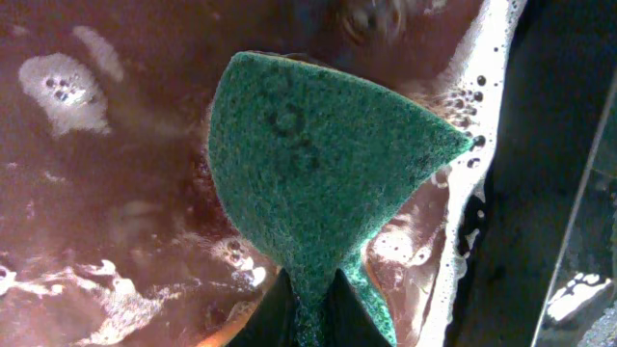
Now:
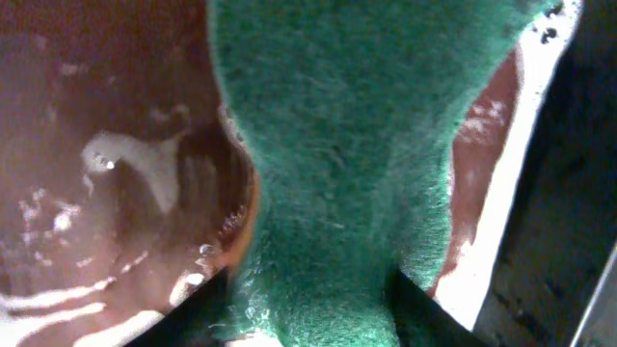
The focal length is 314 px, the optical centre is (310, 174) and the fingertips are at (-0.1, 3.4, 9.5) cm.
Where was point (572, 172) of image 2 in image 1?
[496, 278]
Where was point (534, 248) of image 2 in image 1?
[475, 337]
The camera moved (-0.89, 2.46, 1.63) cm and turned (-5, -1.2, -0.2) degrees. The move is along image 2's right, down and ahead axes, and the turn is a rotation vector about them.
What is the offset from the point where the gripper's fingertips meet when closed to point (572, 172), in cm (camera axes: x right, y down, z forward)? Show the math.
Match in image 1: (496, 278)
Lens distortion: small
With the camera's turn undone = (496, 278) rotated by (5, 1.2, 0.2) degrees = (500, 250)
Parallax in y = 250 - 172 = 78 px
Pixels from centre = 250 - 174 = 76 px
Depth = (focal length * move down - pixels from centre * move ahead) / parallax = (314 * 2.46 - 76 * 1.63) / 78 = (772.44 - 123.88) / 78 = 648.56 / 78 = 8.3 cm
Right of the camera = (x - centre x) * depth / focal length = (572 - 310) * 8.3 / 314 = 6.9 cm
Down from the camera = (y - centre y) * depth / focal length = (172 - 174) * 8.3 / 314 = -0.1 cm
From the fingertips = (right, down, depth) - fingertips = (6.9, -0.1, 8.3) - (-0.1, 3.4, 9.5) = (7.0, -3.5, -1.2) cm
Would the fingertips close on that exact spot? no
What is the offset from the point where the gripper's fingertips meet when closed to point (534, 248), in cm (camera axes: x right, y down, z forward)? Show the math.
Match in image 1: (475, 337)
Lens distortion: small
With the camera's turn undone = (475, 337) rotated by (5, 1.2, 0.2) degrees = (476, 306)
Parallax in x = 476 - 534 = -58 px
Pixels from centre = 476 - 310 = 166 px
Depth = (focal length * move right - pixels from centre * move ahead) / parallax = (314 * (-0.89) - 166 * 1.63) / (-58) = (-279.46 - 270.58) / (-58) = -550.04 / (-58) = 9.5 cm
Right of the camera = (x - centre x) * depth / focal length = (534 - 310) * 9.5 / 314 = 6.8 cm
Down from the camera = (y - centre y) * depth / focal length = (248 - 174) * 9.5 / 314 = 2.2 cm
From the fingertips = (right, down, depth) - fingertips = (6.8, 2.2, 9.5) - (-0.1, 3.4, 9.5) = (6.9, -1.2, 0.0) cm
Would the fingertips close on that exact spot? no
